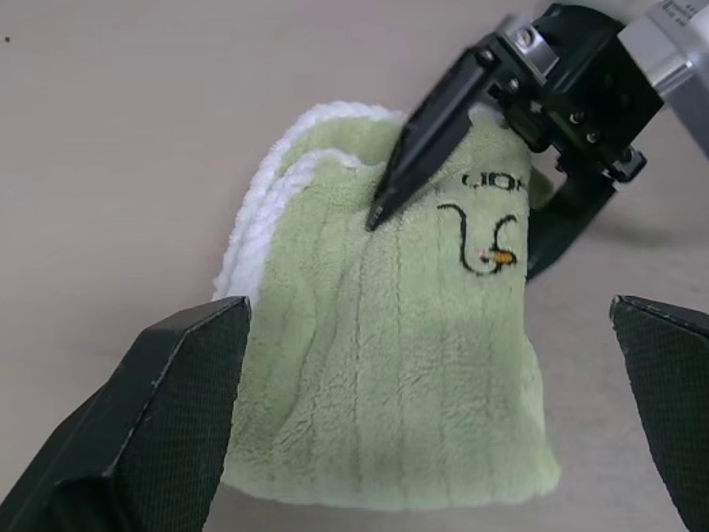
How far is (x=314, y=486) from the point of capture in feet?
0.460

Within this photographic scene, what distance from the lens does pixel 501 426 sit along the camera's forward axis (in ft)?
0.472

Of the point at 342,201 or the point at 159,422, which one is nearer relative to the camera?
the point at 159,422

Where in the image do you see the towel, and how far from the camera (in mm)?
[394,352], 150 mm

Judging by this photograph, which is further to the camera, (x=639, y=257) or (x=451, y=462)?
(x=639, y=257)

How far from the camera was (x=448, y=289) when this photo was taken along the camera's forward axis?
159 mm

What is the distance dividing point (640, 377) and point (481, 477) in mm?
64

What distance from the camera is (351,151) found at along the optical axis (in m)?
0.201

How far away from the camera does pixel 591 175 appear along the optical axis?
0.645 feet

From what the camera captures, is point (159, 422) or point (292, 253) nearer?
point (159, 422)

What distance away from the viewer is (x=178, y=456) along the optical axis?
72 mm

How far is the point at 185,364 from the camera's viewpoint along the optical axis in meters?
0.075

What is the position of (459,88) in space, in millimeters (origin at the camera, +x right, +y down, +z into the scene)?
(35, -58, 174)

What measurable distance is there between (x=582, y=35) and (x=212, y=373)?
0.499 ft

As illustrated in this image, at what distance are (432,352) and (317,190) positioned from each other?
0.072 metres

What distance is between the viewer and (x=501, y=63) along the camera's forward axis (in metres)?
0.170

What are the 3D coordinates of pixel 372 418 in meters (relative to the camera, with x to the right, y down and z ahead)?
(0.005, 0.041, 0.143)

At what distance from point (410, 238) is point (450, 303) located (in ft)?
0.087
